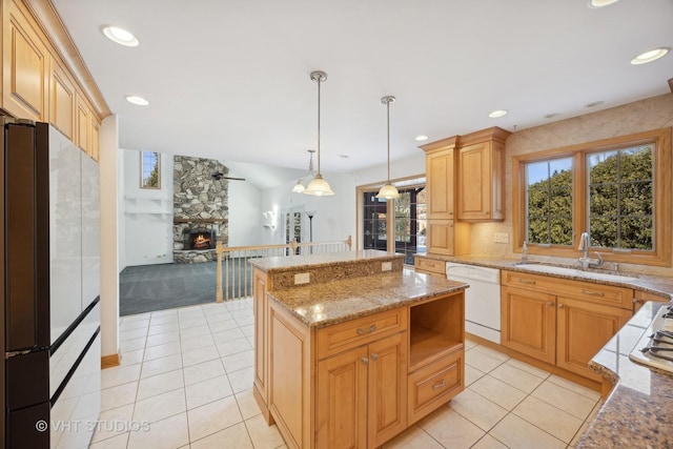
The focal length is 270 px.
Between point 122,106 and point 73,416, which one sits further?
point 122,106

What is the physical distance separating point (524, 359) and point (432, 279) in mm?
1469

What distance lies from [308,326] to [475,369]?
210 cm

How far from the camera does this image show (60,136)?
4.04 ft

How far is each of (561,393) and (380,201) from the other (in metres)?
3.82

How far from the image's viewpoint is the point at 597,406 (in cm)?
205

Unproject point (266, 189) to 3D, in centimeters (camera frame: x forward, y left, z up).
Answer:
(1107, 289, 144)

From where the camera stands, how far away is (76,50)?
1674mm

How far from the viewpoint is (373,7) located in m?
1.37

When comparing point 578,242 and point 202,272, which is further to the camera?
point 202,272

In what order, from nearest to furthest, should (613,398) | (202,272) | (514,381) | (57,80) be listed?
1. (613,398)
2. (57,80)
3. (514,381)
4. (202,272)

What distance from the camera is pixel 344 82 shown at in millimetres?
2102

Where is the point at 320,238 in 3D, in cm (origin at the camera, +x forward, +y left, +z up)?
(725, 44, -37)

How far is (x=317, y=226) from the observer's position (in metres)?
7.42

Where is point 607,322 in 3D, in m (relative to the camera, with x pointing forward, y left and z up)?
(2.16, -2.19, -0.79)

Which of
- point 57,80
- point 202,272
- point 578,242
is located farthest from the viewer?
point 202,272

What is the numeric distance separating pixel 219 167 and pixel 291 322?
9.76 m

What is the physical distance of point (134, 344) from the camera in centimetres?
308

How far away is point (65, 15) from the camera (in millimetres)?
1405

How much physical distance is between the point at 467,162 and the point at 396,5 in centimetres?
245

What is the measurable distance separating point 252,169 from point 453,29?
8.55 meters

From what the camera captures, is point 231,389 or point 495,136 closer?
point 231,389

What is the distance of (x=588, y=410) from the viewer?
2.03 meters
